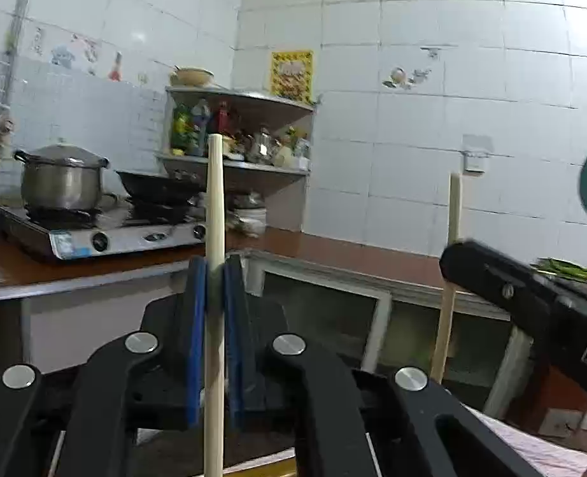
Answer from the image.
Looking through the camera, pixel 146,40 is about 5 ft away.
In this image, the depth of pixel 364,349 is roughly 4 ft.
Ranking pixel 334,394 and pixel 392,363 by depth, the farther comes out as pixel 392,363.
